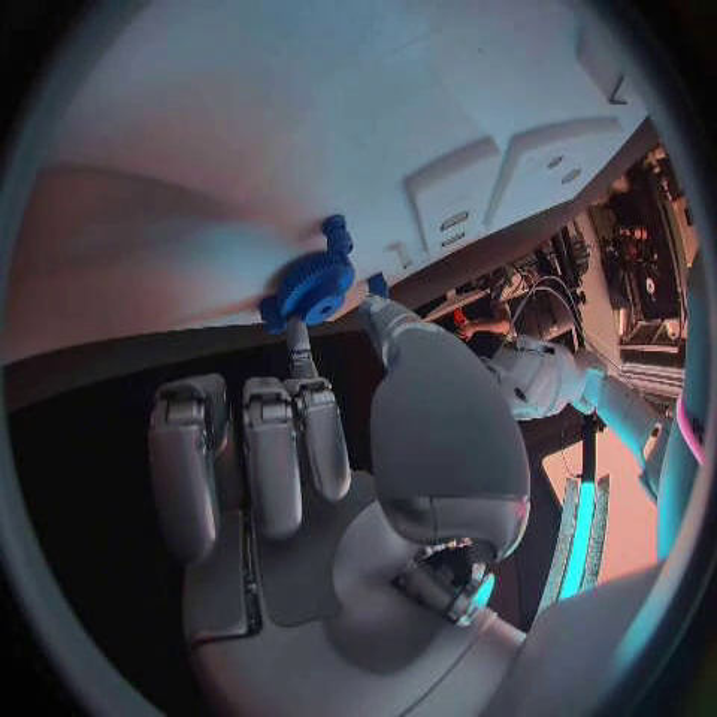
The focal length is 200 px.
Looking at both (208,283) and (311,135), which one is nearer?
(311,135)

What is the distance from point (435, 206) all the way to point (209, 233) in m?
0.118

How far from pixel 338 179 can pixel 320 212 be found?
18 millimetres

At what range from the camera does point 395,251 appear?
0.164m

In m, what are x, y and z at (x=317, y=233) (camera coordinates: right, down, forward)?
(-0.020, -0.055, 0.102)

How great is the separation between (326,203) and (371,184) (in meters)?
0.022

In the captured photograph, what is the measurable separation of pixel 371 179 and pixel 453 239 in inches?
4.70

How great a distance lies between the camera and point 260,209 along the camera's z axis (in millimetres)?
69

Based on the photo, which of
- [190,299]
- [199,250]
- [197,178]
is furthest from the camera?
[190,299]

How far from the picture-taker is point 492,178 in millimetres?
85

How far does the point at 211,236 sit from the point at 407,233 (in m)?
0.129

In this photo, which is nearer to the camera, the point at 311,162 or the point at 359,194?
the point at 311,162

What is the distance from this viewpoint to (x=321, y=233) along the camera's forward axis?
103mm

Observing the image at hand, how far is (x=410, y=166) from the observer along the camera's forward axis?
0.076 metres

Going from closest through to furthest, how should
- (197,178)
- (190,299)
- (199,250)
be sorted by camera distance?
1. (197,178)
2. (199,250)
3. (190,299)

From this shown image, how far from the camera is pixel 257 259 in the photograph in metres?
0.098

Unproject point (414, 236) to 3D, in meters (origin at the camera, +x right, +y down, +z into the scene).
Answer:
(0.050, -0.079, 0.148)

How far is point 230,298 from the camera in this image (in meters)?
0.119

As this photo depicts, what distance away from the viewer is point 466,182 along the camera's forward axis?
8.4cm

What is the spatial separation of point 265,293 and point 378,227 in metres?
0.088

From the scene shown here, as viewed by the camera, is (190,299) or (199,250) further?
(190,299)

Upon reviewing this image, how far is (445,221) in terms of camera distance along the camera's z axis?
12.2 cm

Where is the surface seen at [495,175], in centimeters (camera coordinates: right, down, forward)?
(8.4, -8.7, 8.2)
